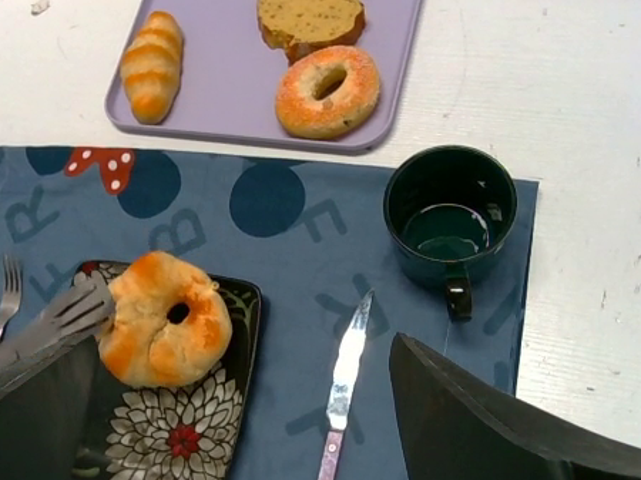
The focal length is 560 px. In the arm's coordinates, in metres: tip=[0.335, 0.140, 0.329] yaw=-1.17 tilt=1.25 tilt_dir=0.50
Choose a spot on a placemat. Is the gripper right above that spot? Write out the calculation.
Placemat: at (295, 228)
Going straight down, the gripper lands at: (372, 441)
Gap right in the picture ≈ -0.057 m
Gap up in the picture ≈ 0.184 m
Picture right, in the arm's axes = (cos(yaw), sin(yaw)) = (cos(-1.17), sin(-1.17)) = (0.390, -0.921)
Picture up, in the arm's axes = (-sin(yaw), cos(yaw)) = (0.921, 0.390)
Move = gap right * picture right + gap up * picture up = -0.057 * (0.390, -0.921) + 0.184 * (0.921, 0.390) = (0.147, 0.124) m
New position = tip + move = (0.335, 0.140) + (0.147, 0.124) = (0.482, 0.264) m
Distance to move = sqrt(0.147^2 + 0.124^2) = 0.192 m
Lined up (within 0.02 m)? 0.192 >= 0.02, so no
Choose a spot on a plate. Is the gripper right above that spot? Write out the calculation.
Plate: at (158, 446)
Going straight down, the gripper lands at: (372, 441)
Gap right in the picture ≈ -0.177 m
Gap up in the picture ≈ -0.002 m
Picture right, in the arm's axes = (cos(yaw), sin(yaw)) = (cos(-1.17), sin(-1.17)) = (0.390, -0.921)
Picture up, in the arm's axes = (-sin(yaw), cos(yaw)) = (0.921, 0.390)
Move = gap right * picture right + gap up * picture up = -0.177 * (0.390, -0.921) + (-0.002) * (0.921, 0.390) = (-0.071, 0.162) m
New position = tip + move = (0.335, 0.140) + (-0.071, 0.162) = (0.264, 0.302) m
Distance to move = sqrt((-0.071)^2 + 0.162^2) = 0.177 m
Lined up (within 0.02 m)? 0.177 >= 0.02, so no
